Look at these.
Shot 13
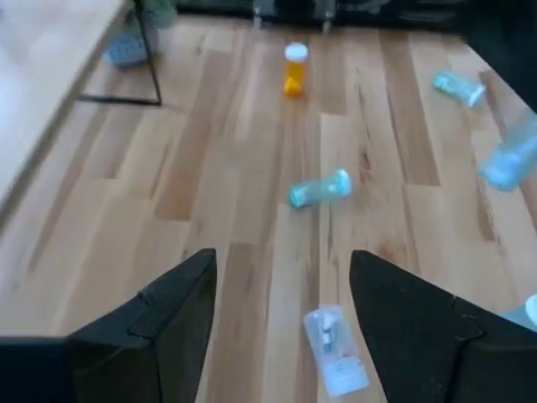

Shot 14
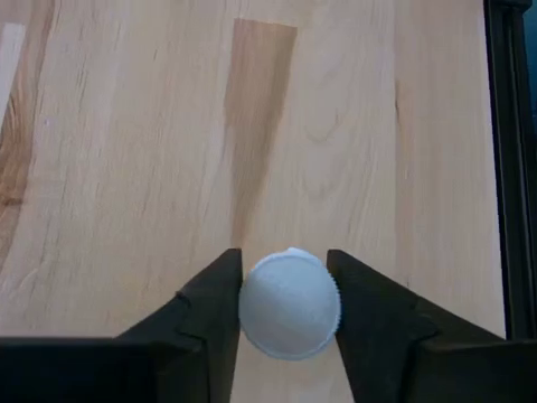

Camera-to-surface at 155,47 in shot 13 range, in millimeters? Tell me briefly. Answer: Somewhere near 505 mm.
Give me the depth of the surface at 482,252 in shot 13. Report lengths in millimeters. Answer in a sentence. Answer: That's 360 mm.
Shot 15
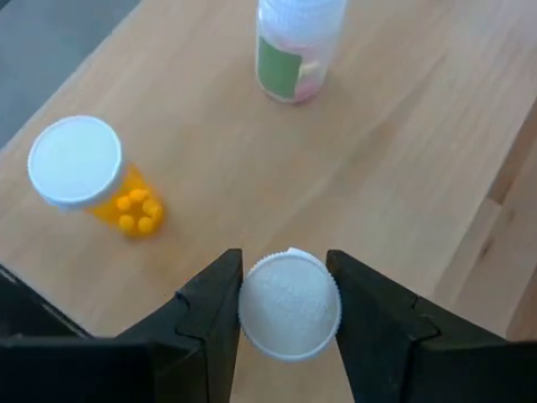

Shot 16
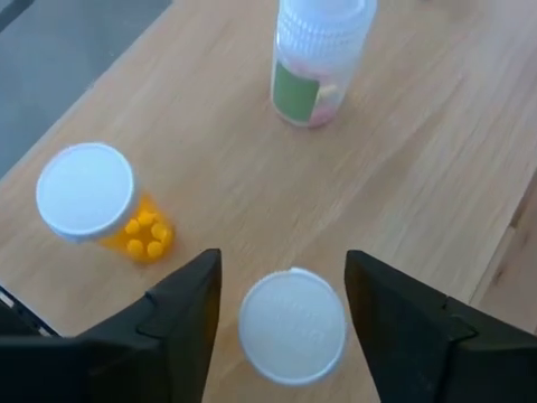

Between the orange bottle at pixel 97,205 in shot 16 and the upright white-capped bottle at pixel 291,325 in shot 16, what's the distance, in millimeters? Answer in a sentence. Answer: They're about 57 mm apart.
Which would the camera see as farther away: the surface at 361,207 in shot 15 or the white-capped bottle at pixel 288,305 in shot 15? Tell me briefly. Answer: Looks like the surface at 361,207 in shot 15.
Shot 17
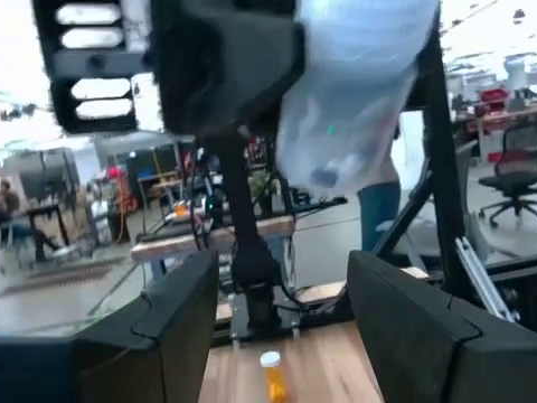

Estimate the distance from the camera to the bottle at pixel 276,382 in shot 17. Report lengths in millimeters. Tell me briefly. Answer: About 483 mm.
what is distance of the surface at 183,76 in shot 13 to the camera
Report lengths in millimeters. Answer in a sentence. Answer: It's roughly 494 mm from the lens.
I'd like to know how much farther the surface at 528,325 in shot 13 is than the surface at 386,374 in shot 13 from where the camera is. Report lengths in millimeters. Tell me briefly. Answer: Close to 188 mm.
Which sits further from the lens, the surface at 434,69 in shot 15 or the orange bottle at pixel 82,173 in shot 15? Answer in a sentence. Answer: It's the surface at 434,69 in shot 15.
